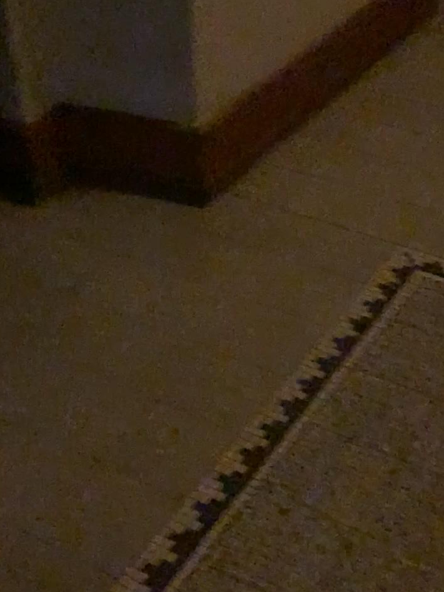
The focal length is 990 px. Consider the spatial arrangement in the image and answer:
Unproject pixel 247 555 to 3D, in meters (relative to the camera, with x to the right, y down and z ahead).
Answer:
(0.05, 0.46, 1.74)

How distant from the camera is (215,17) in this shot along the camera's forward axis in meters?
2.55

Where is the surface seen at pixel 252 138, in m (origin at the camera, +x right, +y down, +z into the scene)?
(0.09, -0.45, 2.86)

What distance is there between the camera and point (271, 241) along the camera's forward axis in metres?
2.55

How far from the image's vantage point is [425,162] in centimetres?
287

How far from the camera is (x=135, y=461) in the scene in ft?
6.32

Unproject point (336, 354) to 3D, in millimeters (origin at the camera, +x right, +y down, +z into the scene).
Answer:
(253, 129, 2177)

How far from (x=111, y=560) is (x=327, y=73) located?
193 centimetres

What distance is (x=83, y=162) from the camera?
2.76 metres

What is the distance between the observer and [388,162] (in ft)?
9.43

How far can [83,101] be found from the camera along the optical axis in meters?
2.70

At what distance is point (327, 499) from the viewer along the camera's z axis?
1.84 m

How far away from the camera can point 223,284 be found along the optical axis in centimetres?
240
